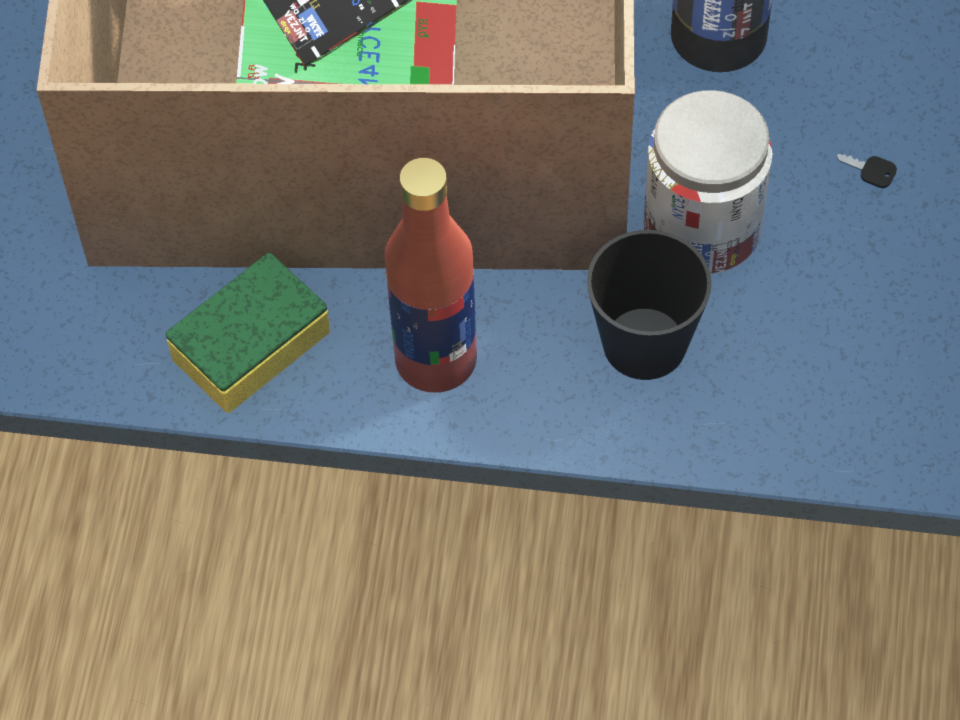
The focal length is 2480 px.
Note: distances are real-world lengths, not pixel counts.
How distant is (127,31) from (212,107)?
1.028 ft

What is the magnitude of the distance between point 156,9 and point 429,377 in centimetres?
41.5

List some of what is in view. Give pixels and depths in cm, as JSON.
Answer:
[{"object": "key", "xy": [872, 169], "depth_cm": 188.1}, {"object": "sponge", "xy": [248, 332], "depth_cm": 177.8}]

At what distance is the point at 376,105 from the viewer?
5.484 feet

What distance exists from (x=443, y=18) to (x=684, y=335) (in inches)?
13.00

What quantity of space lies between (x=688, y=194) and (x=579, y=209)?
80 millimetres

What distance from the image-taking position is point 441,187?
1605mm

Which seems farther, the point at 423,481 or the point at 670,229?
the point at 423,481

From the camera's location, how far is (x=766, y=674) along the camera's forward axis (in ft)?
8.141

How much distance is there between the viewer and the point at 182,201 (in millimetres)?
1777

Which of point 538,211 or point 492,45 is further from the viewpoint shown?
point 492,45

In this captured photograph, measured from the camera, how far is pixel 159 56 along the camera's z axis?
1.948 meters

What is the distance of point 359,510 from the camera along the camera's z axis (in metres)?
2.583

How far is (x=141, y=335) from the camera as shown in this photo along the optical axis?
182.3 centimetres

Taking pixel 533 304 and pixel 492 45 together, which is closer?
pixel 533 304

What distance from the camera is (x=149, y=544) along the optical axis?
2568 millimetres

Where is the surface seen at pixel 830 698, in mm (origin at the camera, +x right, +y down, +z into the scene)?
(348, 336, 2467)

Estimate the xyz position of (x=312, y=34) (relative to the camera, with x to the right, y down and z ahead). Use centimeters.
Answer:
(-12.0, -23.4, 178.4)
